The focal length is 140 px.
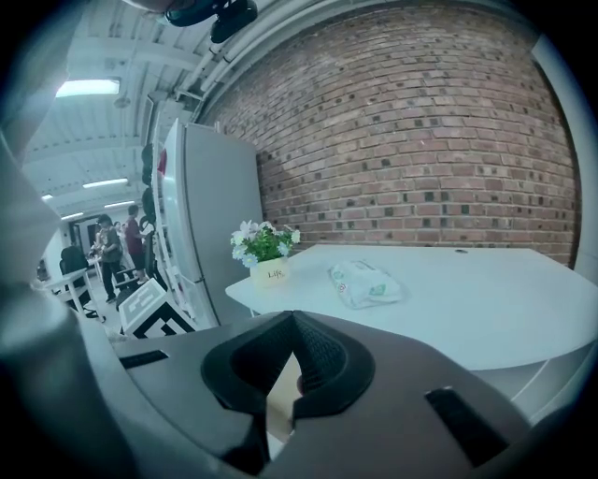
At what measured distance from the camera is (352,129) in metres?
0.581

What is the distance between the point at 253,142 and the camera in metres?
0.938

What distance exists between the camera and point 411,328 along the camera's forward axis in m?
0.167

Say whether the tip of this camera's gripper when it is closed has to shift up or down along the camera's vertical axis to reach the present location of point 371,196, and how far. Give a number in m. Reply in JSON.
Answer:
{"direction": "up", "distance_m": 0.261}

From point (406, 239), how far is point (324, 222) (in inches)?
17.06

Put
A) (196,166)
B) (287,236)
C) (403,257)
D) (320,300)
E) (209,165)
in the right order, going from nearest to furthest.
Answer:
(320,300)
(287,236)
(403,257)
(196,166)
(209,165)

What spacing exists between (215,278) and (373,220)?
2.840 ft

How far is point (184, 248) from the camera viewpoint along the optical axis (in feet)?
1.882

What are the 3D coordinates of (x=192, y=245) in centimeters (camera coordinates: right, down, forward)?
(-50.5, 2.7, 58.3)

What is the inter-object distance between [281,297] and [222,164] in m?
0.768

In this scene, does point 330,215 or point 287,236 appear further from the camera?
point 330,215

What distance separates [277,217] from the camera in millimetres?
968

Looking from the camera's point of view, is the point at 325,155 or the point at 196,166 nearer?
the point at 196,166

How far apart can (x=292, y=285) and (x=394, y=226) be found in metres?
0.550

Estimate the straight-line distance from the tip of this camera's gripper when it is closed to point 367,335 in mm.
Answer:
61

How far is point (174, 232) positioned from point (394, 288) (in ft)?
3.215

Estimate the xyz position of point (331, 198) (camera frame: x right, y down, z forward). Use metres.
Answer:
(0.182, -0.223, 0.736)

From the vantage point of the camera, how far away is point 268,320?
8.8cm

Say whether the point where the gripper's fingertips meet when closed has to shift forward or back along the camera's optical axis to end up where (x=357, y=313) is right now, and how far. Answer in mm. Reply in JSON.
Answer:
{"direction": "forward", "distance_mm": 127}

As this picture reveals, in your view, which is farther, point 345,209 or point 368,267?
point 345,209

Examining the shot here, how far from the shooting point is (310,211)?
0.822 metres

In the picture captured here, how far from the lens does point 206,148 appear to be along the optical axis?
0.593 metres

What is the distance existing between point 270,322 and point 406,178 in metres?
0.743

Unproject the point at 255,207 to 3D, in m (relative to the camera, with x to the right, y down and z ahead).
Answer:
(-0.282, -0.219, 0.910)

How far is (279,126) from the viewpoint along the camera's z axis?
79.1cm

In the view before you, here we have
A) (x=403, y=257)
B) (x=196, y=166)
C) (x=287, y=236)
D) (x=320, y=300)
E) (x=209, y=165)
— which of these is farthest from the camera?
(x=209, y=165)

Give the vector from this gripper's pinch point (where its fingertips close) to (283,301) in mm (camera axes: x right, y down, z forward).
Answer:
(-26, 90, 204)
